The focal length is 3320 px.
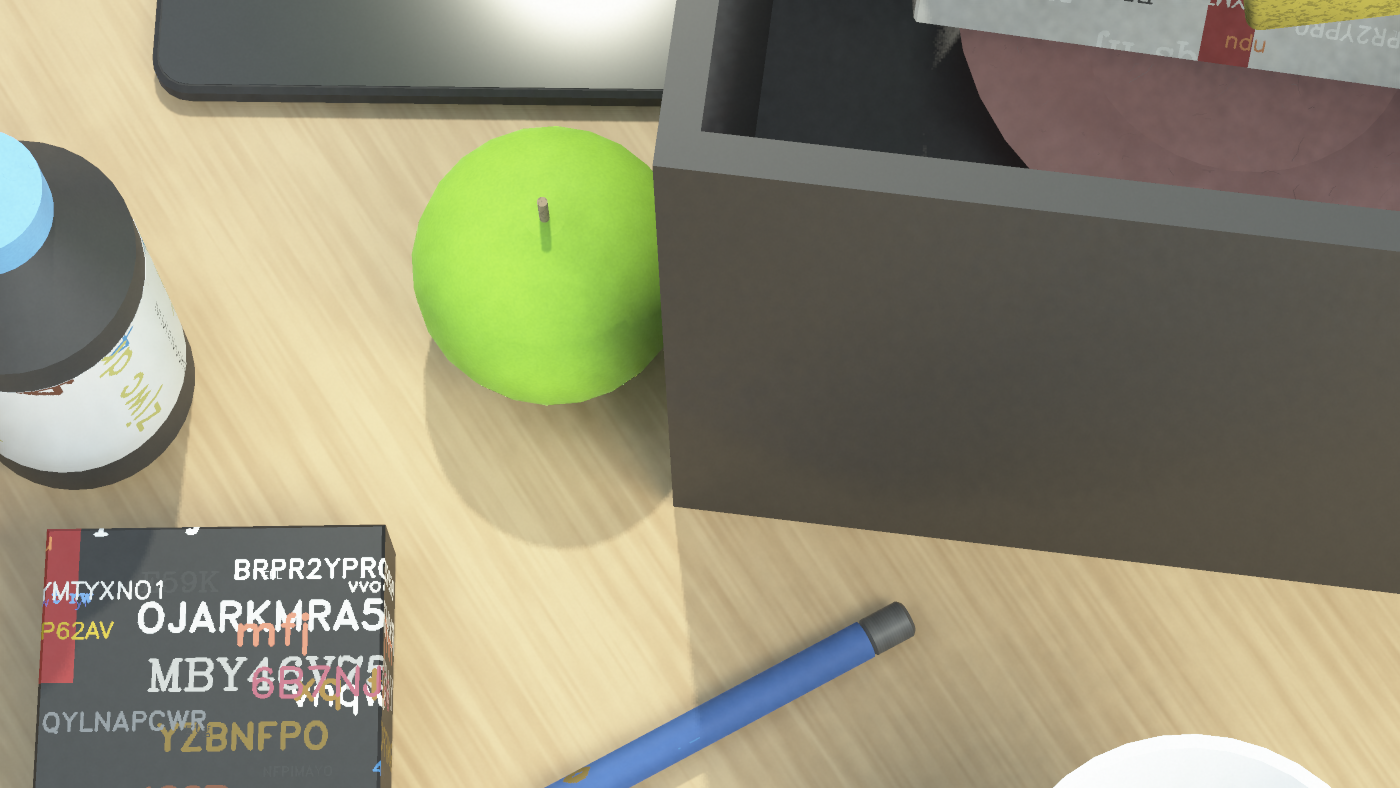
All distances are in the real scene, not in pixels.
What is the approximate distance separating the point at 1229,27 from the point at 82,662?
1.042 ft

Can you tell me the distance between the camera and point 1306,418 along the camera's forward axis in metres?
0.714

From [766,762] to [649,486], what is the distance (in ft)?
0.252

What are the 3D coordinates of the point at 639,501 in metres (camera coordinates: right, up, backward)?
(-0.015, -0.027, -0.838)

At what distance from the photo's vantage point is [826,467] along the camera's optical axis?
31.08 inches

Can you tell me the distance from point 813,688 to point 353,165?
0.608ft

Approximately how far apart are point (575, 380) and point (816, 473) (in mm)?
63

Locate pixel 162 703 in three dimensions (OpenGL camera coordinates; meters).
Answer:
(-0.129, -0.074, -0.794)

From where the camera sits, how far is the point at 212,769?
789 millimetres

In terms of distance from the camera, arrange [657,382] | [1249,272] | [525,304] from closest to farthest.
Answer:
[1249,272] < [525,304] < [657,382]

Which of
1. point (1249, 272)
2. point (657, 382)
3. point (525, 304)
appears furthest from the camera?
point (657, 382)

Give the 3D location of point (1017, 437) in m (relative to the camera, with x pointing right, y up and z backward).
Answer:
(0.072, -0.010, -0.751)

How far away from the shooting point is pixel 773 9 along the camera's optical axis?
87.7cm

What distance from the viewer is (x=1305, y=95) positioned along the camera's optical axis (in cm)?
86.3

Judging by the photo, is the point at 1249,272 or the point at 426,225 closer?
the point at 1249,272

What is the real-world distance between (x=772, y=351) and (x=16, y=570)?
0.745 feet

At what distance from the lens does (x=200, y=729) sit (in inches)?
31.19

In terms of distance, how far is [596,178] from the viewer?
2.629ft

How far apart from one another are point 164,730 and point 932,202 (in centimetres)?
26.5

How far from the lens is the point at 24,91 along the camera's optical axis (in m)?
0.877

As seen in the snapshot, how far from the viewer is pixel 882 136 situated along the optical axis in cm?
86.5

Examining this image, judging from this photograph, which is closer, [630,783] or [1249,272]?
[1249,272]
